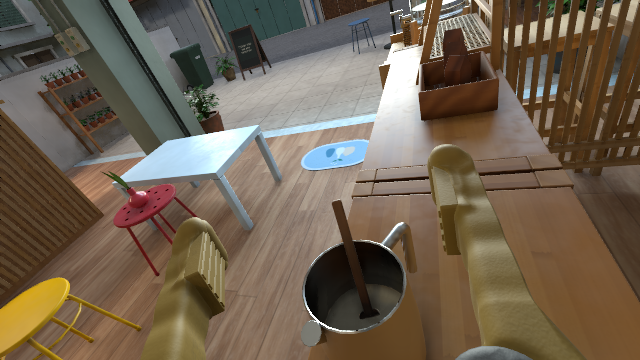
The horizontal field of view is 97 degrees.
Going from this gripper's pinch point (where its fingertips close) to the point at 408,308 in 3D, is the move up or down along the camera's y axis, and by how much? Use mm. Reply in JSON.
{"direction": "down", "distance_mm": 73}

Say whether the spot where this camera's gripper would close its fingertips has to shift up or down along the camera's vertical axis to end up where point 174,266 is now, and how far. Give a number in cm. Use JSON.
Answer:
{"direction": "down", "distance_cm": 2.1}

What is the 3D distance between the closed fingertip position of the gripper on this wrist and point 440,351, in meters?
0.196

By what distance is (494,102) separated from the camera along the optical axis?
50.5cm

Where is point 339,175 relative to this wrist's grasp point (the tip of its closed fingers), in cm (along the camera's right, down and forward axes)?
(14.0, -4.5, 192.2)

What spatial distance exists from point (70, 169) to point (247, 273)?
4467 millimetres

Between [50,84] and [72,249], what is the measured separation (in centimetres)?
315.8

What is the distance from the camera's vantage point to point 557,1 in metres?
0.999

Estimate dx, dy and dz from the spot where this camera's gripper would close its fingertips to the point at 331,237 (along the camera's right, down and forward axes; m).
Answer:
(0.064, 0.306, 1.455)

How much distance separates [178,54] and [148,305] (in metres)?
5.788

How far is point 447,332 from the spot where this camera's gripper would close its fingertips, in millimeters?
201

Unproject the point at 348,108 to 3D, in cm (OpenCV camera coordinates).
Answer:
(29.9, -75.1, 301.1)

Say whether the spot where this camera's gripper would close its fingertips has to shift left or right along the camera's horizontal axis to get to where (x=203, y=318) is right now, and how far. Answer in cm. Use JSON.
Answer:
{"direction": "left", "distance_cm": 4.1}

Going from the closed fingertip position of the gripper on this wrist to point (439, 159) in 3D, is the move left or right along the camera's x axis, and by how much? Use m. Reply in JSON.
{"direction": "right", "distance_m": 0.047}

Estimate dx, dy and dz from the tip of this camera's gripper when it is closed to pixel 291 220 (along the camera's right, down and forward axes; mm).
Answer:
(-180, 243, 1677)

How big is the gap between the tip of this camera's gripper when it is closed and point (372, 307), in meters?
0.163

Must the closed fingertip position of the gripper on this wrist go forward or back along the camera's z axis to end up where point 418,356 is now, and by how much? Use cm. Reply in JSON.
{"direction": "forward", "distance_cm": 8.2}

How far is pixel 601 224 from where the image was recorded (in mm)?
1189

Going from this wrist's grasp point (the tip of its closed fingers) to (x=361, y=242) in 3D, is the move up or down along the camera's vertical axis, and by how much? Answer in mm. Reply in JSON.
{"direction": "down", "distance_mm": 38}

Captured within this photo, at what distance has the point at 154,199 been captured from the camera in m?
1.599
